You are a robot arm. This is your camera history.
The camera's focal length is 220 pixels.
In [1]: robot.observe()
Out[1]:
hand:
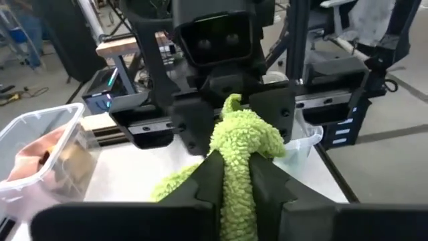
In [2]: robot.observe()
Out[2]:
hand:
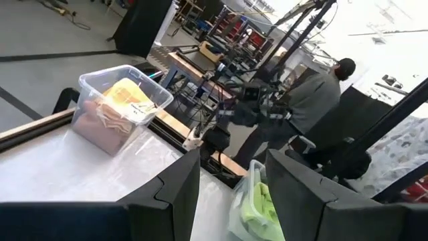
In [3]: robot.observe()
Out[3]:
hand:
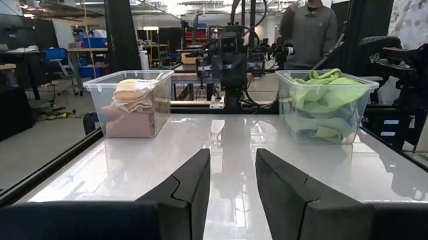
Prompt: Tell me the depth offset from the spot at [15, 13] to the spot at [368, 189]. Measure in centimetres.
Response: -364.2 cm

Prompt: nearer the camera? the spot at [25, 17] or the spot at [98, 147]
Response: the spot at [98, 147]

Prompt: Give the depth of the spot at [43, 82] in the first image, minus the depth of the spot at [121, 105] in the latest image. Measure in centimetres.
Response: 308.5 cm

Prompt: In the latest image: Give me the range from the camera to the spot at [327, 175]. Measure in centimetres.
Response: 41.2 cm

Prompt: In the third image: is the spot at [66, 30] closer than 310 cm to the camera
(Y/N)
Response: N

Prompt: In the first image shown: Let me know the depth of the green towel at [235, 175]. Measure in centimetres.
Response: 8.6 cm

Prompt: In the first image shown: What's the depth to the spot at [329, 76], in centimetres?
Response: 14.1 cm

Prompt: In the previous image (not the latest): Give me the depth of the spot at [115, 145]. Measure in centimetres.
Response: 56.6 cm

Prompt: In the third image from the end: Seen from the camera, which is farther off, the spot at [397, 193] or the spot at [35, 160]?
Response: the spot at [397, 193]

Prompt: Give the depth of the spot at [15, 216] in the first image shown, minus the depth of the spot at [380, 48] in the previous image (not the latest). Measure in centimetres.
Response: -353.9 cm

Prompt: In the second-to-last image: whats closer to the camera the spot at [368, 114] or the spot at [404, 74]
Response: the spot at [368, 114]

